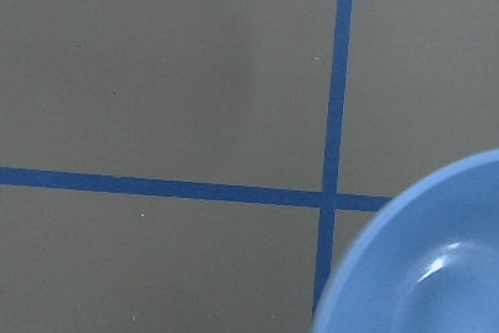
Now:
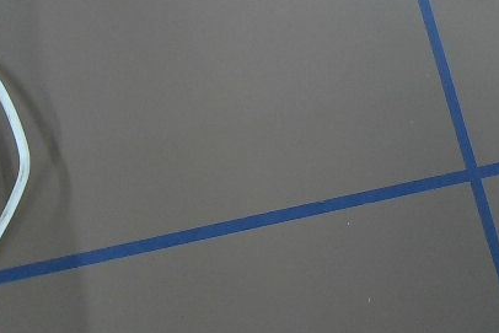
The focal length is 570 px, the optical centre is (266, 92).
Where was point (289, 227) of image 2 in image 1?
[62, 197]
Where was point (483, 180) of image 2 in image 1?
[337, 211]
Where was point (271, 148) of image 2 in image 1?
[73, 87]
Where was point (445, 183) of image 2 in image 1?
[287, 201]
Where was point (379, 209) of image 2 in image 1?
[189, 208]
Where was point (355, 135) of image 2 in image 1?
[193, 106]
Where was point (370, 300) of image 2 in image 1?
[136, 317]
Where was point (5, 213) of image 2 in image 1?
out of view
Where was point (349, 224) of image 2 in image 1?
[143, 215]
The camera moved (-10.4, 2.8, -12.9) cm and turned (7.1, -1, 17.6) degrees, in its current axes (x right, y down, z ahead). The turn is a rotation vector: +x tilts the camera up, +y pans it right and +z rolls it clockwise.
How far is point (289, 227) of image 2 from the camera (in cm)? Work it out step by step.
Match in image 1: (62, 197)
Lens distortion: small
Without the rotation = (62, 197) rotated by (-7.1, 1, -17.6) degrees = (119, 328)
Disparity in x = 119 − 289 = -170 px
Pixels from centre = 119 − 266 = -147 px
Depth = (focal length × move right − pixels from centre × move ahead) ÷ disparity = (570 × (-10.4) − (-147) × (-12.9)) ÷ (-170) = (-5928 − 1896.3) ÷ (-170) = -7824.3 ÷ (-170) = 46.0 cm
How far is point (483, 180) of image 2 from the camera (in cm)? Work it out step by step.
Match in image 1: (337, 211)
Lens distortion: small
Without the rotation = (337, 211) rotated by (-7.1, 1, -17.6) degrees = (394, 256)
Disparity in x = 394 − 483 = -89 px
Pixels from centre = 394 − 266 = 128 px
Depth = (focal length × move right − pixels from centre × move ahead) ÷ disparity = (570 × (-10.4) − 128 × (-12.9)) ÷ (-89) = (-5928 − (-1651.2)) ÷ (-89) = -4276.8 ÷ (-89) = 48.1 cm
